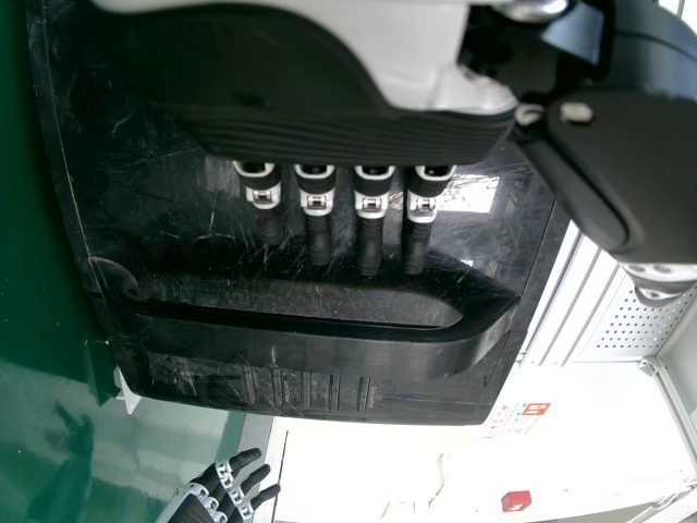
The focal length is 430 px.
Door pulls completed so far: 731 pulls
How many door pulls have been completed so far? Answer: 731 pulls
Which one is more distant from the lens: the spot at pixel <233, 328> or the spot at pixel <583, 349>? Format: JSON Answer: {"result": "spot at pixel <583, 349>"}
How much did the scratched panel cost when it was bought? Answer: The photo can't tell me that.
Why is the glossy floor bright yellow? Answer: It's actually green.
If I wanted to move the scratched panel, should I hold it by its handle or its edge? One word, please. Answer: Handle
